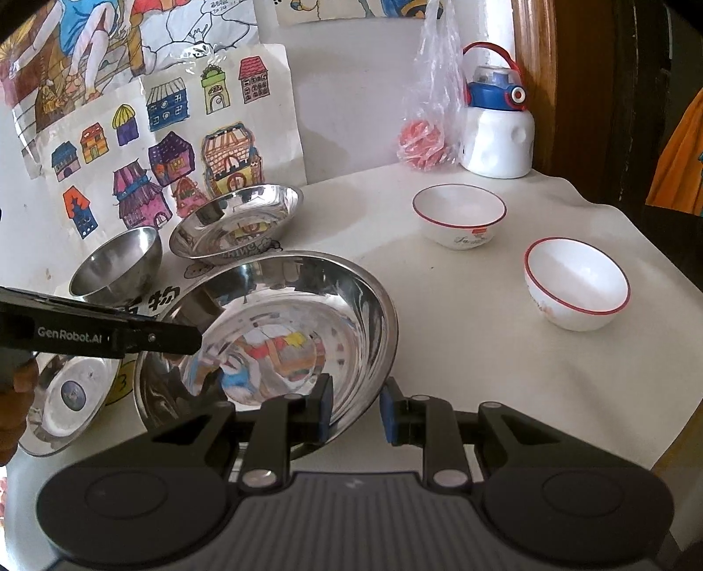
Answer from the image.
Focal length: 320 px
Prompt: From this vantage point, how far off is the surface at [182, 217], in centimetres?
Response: 41.4 centimetres

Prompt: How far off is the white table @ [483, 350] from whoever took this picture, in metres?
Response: 0.207 metres

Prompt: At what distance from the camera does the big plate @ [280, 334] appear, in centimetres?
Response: 20.3 centimetres

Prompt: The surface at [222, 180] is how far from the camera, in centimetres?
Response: 40.2 centimetres

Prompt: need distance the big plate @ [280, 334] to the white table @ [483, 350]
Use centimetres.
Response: 13.5 centimetres

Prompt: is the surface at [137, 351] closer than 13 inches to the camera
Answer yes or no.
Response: yes

